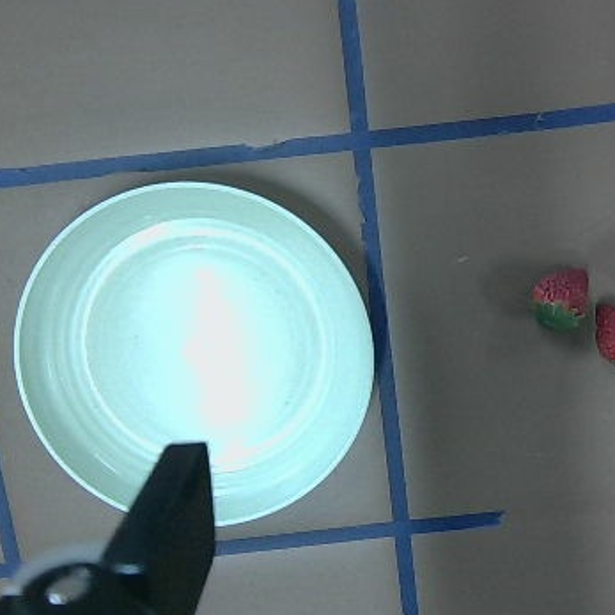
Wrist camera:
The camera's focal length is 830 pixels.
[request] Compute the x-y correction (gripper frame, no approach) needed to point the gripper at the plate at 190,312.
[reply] left by 5.3 inches / down by 2.1 inches
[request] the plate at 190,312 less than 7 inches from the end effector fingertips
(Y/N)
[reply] N
